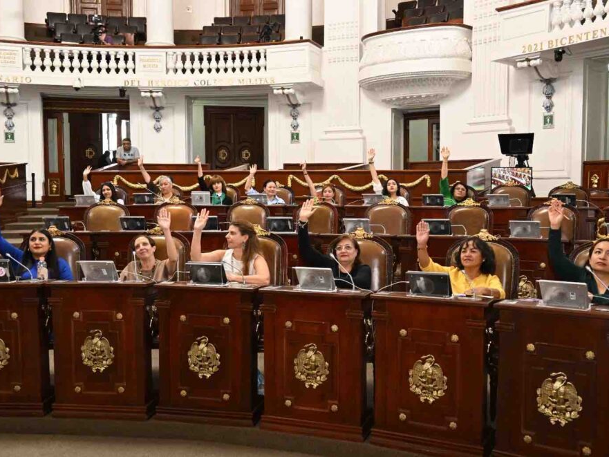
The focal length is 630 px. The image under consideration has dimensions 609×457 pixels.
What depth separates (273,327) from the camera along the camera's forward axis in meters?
3.07

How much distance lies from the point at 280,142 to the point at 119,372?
10.4 m

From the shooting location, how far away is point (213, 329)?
10.4 feet

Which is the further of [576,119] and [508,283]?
[576,119]

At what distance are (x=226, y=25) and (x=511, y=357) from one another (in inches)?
490

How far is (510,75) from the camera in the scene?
1033cm

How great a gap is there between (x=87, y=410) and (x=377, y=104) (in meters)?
9.96

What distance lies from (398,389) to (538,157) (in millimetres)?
8155

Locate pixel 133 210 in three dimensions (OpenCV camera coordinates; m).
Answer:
(-1.93, -0.20, 7.13)

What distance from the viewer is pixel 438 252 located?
16.7 feet

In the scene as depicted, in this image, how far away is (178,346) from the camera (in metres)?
3.20

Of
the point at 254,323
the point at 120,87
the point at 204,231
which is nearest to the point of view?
the point at 254,323

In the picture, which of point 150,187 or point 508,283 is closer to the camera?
point 508,283

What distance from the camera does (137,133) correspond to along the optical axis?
13.4 metres

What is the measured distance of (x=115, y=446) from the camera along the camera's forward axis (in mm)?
3114

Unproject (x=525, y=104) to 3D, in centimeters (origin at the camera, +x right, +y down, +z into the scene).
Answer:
(360, -203, 1021)

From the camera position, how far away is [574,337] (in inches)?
97.0

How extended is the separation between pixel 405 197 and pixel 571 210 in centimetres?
251

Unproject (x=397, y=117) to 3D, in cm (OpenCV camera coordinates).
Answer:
(185, -221, 1242)

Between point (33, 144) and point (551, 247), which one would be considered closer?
point (551, 247)

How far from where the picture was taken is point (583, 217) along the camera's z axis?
19.4 feet

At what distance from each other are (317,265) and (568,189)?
4727 mm

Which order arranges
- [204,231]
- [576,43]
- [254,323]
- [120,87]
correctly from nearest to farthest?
[254,323]
[204,231]
[576,43]
[120,87]
